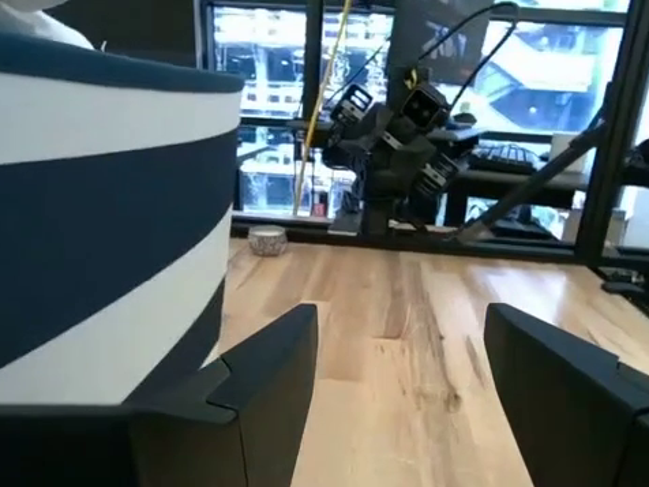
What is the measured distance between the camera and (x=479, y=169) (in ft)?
4.54

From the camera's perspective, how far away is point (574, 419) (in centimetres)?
6.4

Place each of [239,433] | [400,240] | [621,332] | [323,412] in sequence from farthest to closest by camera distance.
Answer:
1. [400,240]
2. [621,332]
3. [323,412]
4. [239,433]

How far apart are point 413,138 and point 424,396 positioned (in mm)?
339

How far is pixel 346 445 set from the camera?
37.5 cm

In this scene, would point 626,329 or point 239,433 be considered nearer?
point 239,433

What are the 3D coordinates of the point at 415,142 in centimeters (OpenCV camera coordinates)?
(12.5, -13.8, 60.0)

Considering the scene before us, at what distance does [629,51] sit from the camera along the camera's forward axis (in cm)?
74.9

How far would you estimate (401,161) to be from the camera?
1.972 ft

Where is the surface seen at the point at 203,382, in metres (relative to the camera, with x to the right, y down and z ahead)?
(-0.018, 0.021, 0.067)

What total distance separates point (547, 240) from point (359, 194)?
0.47m

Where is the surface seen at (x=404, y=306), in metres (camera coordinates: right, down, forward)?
(0.123, 0.096, 0.672)

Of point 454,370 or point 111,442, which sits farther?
point 454,370

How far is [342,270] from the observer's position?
81.0 cm

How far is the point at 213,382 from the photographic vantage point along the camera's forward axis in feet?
0.22

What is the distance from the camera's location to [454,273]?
0.82 metres

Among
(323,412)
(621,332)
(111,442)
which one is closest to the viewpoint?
(111,442)

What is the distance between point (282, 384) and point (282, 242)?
78.5cm

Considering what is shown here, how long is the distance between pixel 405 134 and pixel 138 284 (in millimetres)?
454

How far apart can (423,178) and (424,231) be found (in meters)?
0.38

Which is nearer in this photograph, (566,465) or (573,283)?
(566,465)

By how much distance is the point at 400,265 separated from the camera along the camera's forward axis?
85.5 cm
